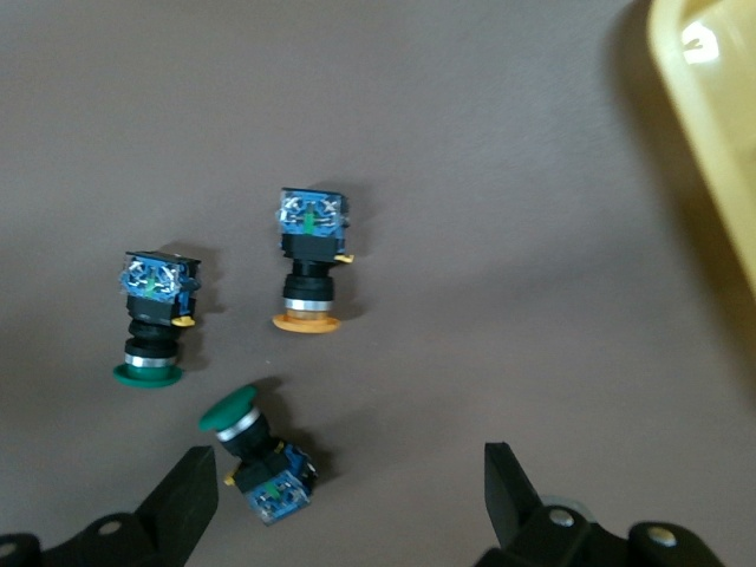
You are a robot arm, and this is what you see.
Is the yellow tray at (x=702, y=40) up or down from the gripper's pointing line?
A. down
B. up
B
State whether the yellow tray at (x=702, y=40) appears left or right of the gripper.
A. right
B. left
A
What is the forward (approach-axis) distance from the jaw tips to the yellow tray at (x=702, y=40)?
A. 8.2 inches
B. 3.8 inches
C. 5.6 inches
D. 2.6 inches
B
